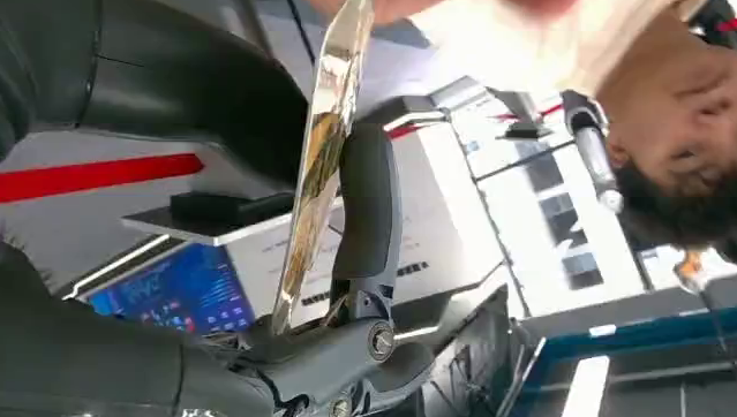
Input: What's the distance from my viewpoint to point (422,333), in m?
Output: 5.368 metres
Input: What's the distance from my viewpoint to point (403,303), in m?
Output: 5.430 metres
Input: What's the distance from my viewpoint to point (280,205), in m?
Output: 1.053 metres
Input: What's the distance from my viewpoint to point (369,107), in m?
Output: 4.983 metres
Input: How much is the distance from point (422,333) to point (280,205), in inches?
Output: 180.6 inches
